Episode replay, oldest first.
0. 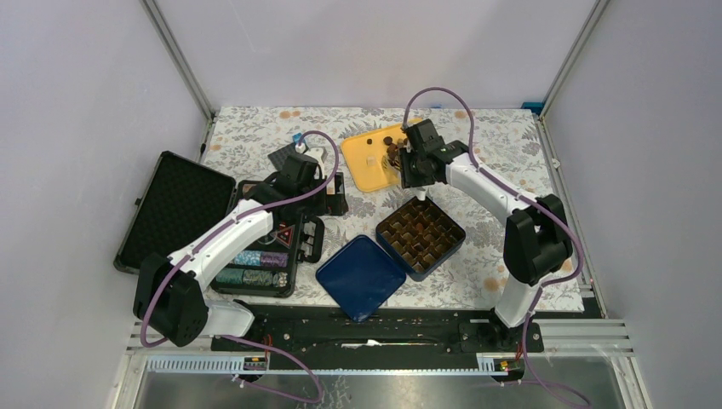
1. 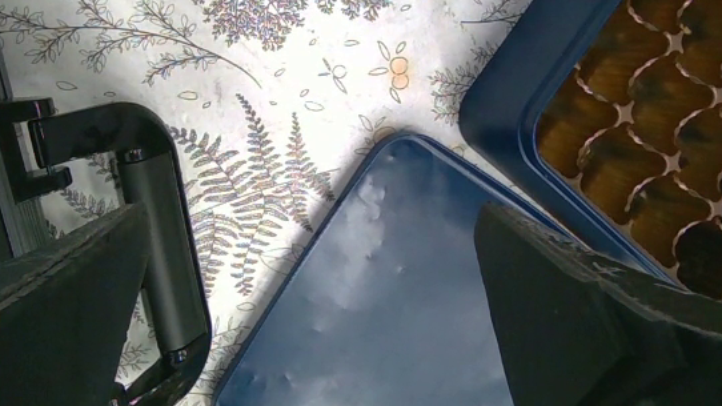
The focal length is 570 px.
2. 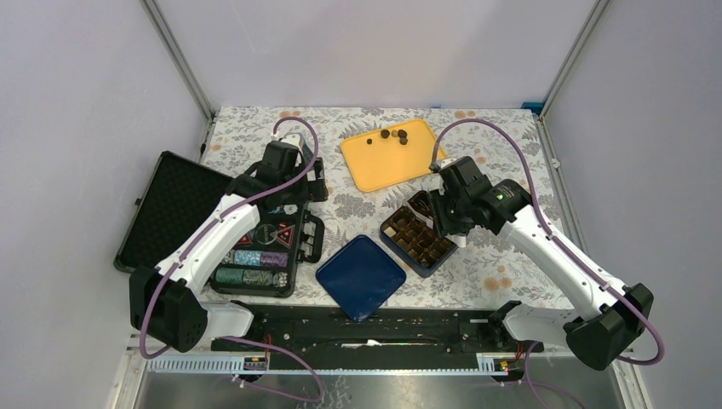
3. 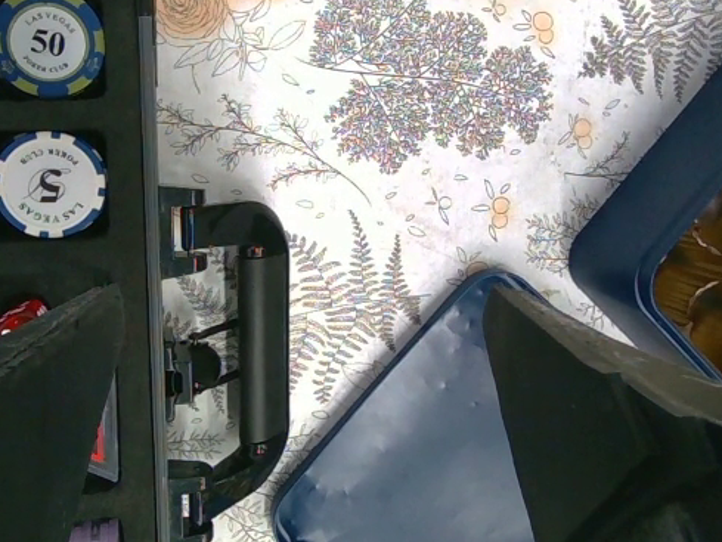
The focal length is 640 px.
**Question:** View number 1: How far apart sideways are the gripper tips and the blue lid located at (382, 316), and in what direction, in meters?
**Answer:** 0.034 meters right

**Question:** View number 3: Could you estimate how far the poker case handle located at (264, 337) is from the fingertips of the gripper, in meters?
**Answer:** 0.146 meters

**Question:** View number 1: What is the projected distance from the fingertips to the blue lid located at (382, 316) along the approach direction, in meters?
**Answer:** 0.048 meters

